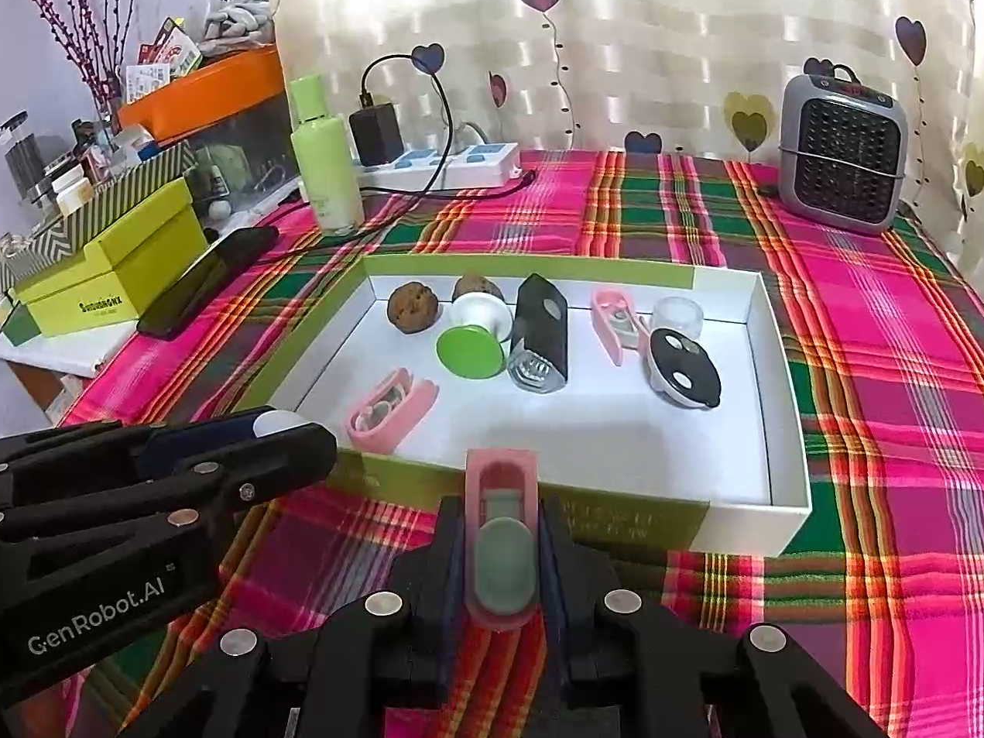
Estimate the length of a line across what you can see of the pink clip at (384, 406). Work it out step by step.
Real size ≈ 2.6 cm
Opposite edges: (370, 393), (411, 430)
Size in the image = √((411 - 370)² + (430 - 393)²) = 55 px
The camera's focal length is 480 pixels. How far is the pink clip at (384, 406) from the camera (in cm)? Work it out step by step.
Depth = focal length × real size / size in the image = 480 × 2.6 / 55 = 22.7 cm
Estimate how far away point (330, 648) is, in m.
0.064
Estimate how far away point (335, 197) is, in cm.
38.5
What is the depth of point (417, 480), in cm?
17.3
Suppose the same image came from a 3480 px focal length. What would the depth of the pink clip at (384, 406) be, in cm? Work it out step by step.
Depth = focal length × real size / size in the image = 3480 × 2.6 / 55 = 164.5 cm
